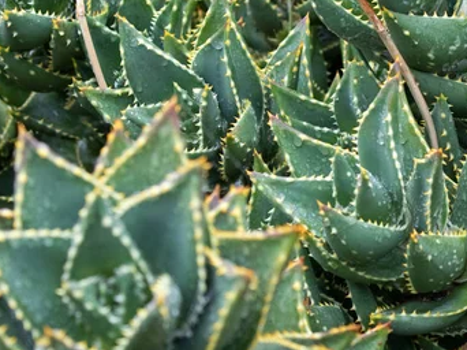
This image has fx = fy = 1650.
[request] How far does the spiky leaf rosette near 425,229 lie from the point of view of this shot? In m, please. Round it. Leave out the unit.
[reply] 1.03
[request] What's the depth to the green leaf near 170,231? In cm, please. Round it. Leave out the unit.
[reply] 76
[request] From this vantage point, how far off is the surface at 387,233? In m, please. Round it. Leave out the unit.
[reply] 1.00
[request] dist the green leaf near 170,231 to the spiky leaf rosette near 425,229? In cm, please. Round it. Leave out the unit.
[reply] 29
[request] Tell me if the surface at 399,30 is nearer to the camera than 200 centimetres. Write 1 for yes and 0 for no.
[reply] 1
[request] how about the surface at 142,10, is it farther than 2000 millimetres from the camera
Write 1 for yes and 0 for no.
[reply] 0
